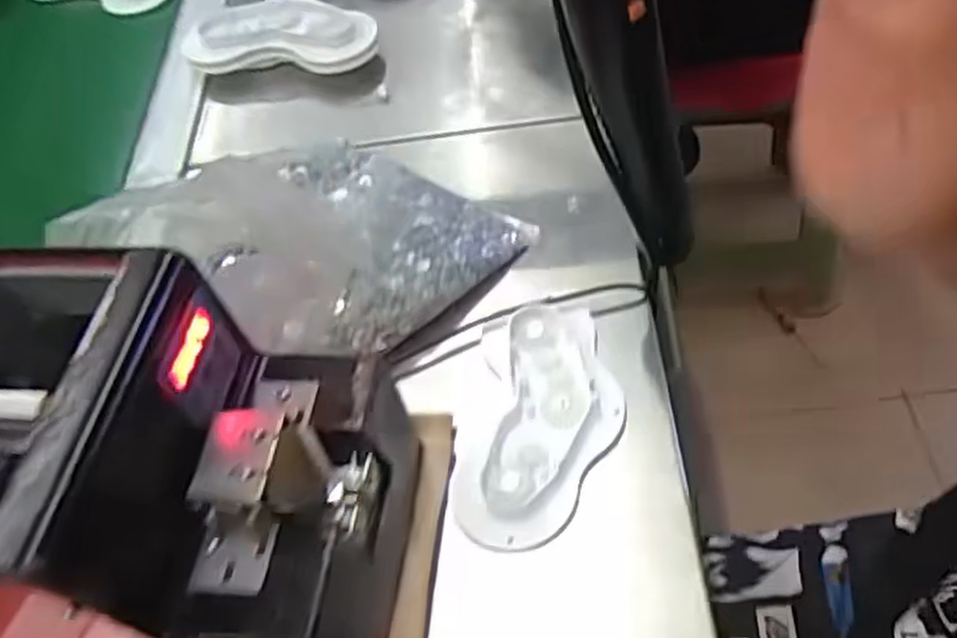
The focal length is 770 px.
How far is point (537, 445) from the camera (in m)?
0.387
